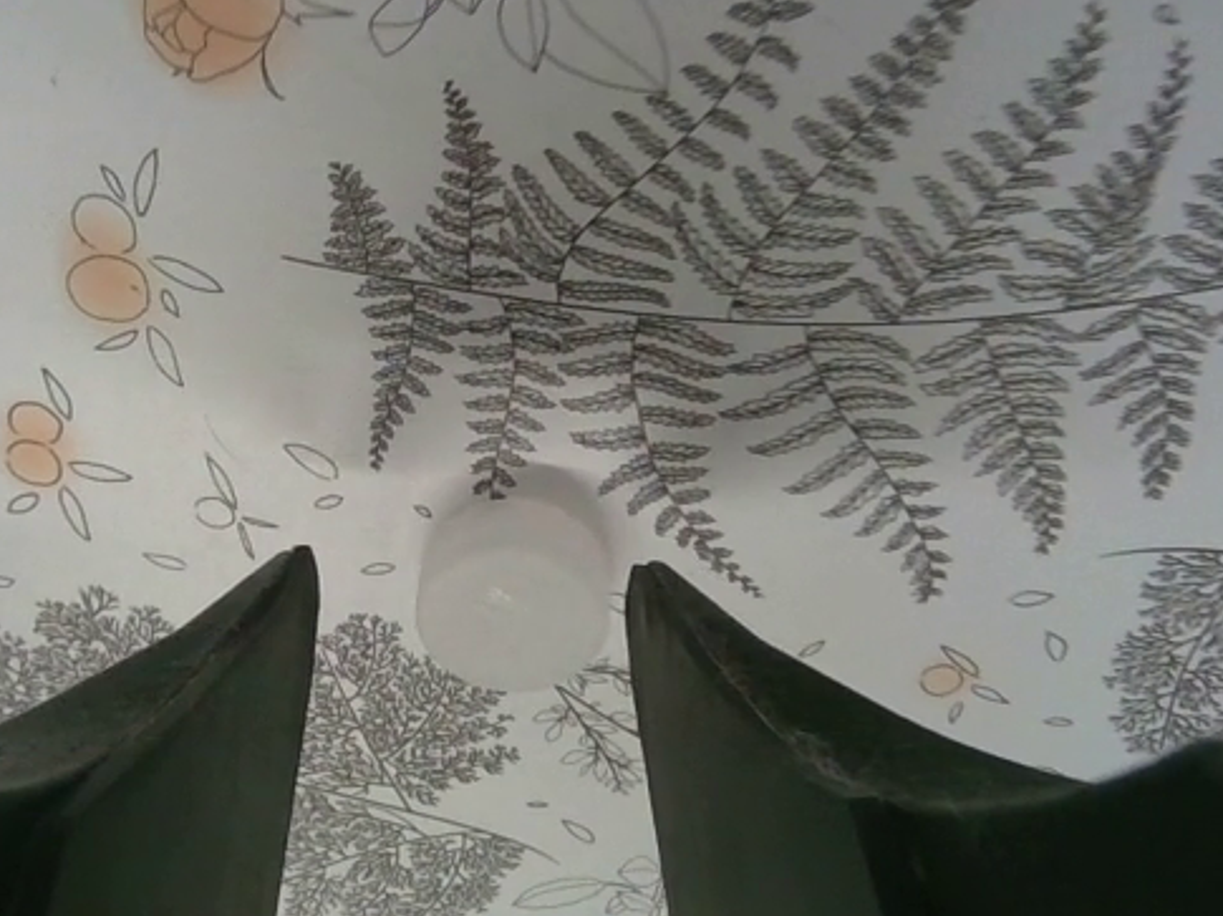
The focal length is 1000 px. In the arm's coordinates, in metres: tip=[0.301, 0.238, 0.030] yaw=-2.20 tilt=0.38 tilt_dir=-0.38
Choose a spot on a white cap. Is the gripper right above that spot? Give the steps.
White cap: at (515, 589)
Where the gripper would land: (482, 514)
Error right in the picture ≈ 0.006 m
Error up in the picture ≈ -0.010 m
Picture right, in the arm's axes = (cos(yaw), sin(yaw)) = (cos(-2.20), sin(-2.20)) = (-0.589, -0.808)
Picture up, in the arm's axes = (-sin(yaw), cos(yaw)) = (0.808, -0.589)
Move = error right × picture right + error up × picture up = 0.006 × (-0.589, -0.808) + (-0.010) × (0.808, -0.589) = (-0.012, 0.001) m
Target = tip + move = (0.301, 0.238) + (-0.012, 0.001) = (0.289, 0.239) m
Distance to move = √((-0.012)² + 0.001²) = 0.012 m
Lined up (within 0.02 m)? 0.012 < 0.02, so yes
